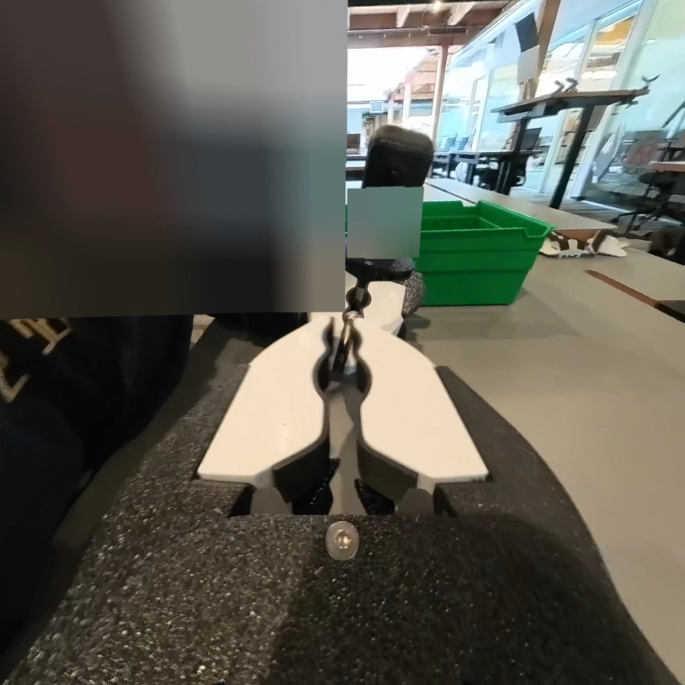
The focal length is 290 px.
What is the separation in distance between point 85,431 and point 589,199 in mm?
6450

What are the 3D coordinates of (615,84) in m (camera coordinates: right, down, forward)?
(3.888, -3.670, 4.086)

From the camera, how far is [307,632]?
0.039 meters

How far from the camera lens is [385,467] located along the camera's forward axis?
0.068 meters

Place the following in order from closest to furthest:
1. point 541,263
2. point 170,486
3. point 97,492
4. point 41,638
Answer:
point 170,486 < point 41,638 < point 97,492 < point 541,263

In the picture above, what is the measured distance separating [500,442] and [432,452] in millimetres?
17

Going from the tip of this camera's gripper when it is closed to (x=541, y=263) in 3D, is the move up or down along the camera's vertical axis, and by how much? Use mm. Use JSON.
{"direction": "up", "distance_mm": 134}

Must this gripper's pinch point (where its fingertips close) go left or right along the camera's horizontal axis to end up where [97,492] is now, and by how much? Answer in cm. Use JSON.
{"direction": "left", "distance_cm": 16.5}

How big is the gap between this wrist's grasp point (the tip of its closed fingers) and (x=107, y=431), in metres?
0.182

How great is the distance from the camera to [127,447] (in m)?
0.221

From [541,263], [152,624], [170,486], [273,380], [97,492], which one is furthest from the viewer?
[541,263]

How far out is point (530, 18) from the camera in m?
2.440

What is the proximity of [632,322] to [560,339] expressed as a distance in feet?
0.365

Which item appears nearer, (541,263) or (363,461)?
(363,461)

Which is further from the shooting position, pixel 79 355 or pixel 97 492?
pixel 97 492

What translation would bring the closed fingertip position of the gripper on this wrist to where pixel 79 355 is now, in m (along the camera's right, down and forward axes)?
(-0.145, 0.017, 0.016)

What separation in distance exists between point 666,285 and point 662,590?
19.06 inches

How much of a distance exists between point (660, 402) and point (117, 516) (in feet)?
1.190

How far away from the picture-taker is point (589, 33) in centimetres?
442.8

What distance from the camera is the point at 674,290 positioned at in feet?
1.366

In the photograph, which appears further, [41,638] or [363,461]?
[41,638]

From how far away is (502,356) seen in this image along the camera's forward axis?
30.1 cm

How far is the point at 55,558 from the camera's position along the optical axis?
16.2 centimetres

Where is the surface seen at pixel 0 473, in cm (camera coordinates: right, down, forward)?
(-13.7, 5.3, 11.6)

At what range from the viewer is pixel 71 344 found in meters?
0.154

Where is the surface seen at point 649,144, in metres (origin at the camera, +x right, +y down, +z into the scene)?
(4.021, -2.591, 3.764)

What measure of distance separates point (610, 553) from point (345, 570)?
0.198 metres
